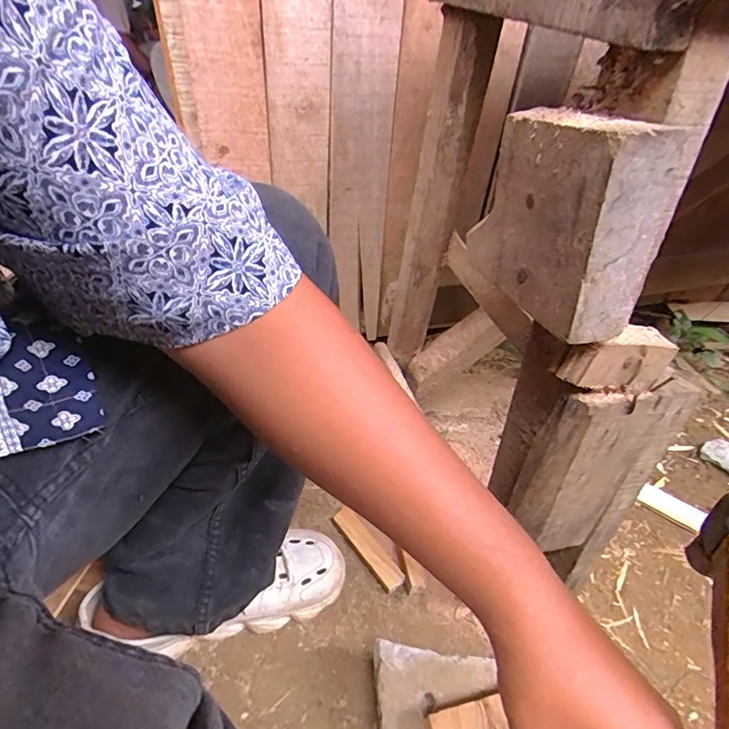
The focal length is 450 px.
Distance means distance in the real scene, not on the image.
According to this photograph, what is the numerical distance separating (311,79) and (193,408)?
0.48 meters

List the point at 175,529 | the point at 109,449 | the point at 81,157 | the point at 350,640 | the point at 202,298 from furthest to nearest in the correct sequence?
1. the point at 350,640
2. the point at 175,529
3. the point at 109,449
4. the point at 202,298
5. the point at 81,157

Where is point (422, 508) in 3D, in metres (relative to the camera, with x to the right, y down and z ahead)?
(0.031, 0.076, 0.240)

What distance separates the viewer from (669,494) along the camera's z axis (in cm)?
71.4

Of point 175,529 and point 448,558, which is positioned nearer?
point 448,558

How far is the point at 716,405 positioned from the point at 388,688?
827mm

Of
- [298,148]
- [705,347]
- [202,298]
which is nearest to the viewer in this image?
[202,298]

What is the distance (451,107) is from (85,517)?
49.9 cm

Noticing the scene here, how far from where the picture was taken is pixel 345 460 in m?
0.24

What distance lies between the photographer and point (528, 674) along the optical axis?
8.87 inches

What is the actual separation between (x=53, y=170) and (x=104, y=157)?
20 mm

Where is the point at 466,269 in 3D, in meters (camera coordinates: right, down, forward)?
(0.128, -0.118, 0.566)

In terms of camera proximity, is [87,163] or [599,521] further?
[599,521]

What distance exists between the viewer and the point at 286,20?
0.55m

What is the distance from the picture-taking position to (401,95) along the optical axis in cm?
64.4

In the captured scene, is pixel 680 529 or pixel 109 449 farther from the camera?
pixel 680 529

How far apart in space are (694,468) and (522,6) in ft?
2.53

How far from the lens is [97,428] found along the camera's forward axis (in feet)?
0.91

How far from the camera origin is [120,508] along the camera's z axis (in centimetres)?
34.3

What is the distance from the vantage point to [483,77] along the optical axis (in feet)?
1.49

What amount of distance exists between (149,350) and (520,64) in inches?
25.42

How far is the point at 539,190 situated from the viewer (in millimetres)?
286

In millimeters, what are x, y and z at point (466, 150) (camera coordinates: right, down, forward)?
(115, -240, 508)
